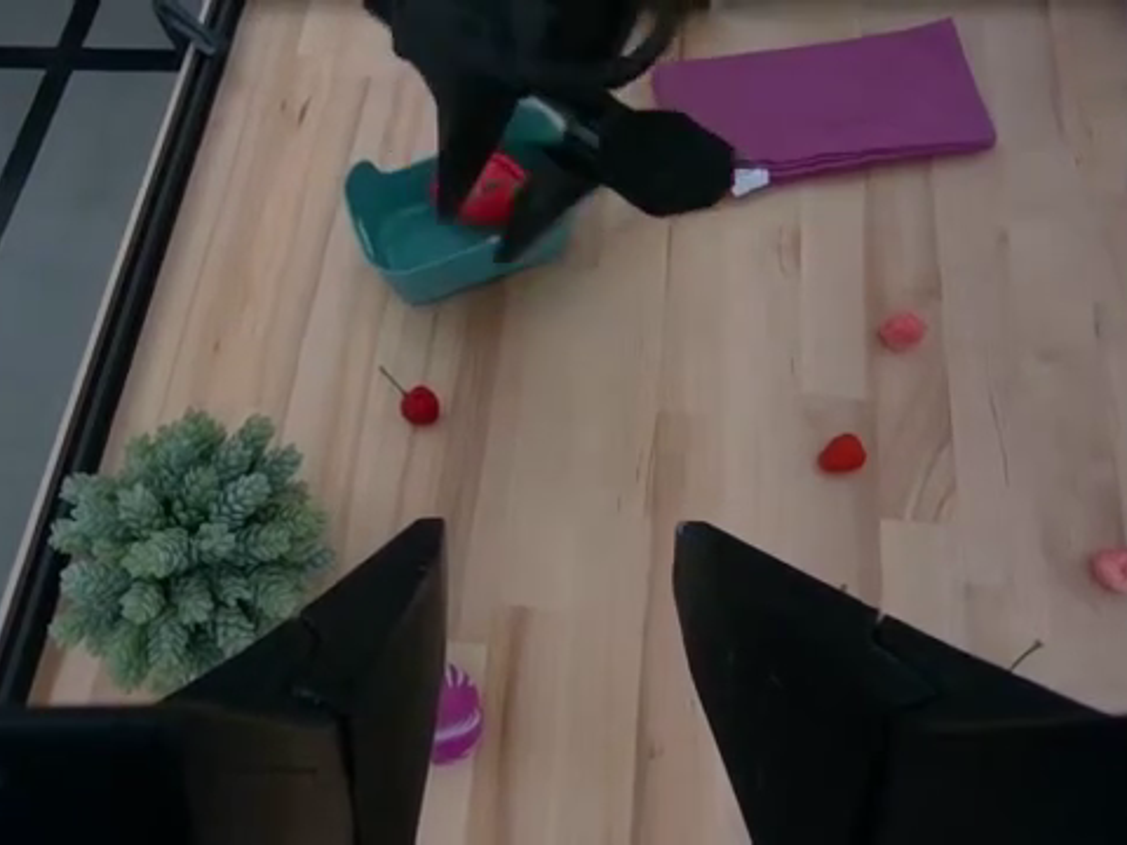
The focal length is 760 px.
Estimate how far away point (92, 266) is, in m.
1.617
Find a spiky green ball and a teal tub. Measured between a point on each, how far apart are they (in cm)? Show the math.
Spiky green ball: at (191, 531), depth ~ 37.6 cm
Teal tub: at (435, 273), depth ~ 50.3 cm
Gap in the image plane ~ 19.0 cm
Depth gap = 50.3 - 37.6 = 12.7 cm
Straight-line distance = sqrt(gap in the image plane**2 + depth gap**2) = sqrt(19.0**2 + 12.7**2) = 22.9 cm
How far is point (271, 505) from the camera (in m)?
0.392
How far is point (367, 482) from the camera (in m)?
0.506
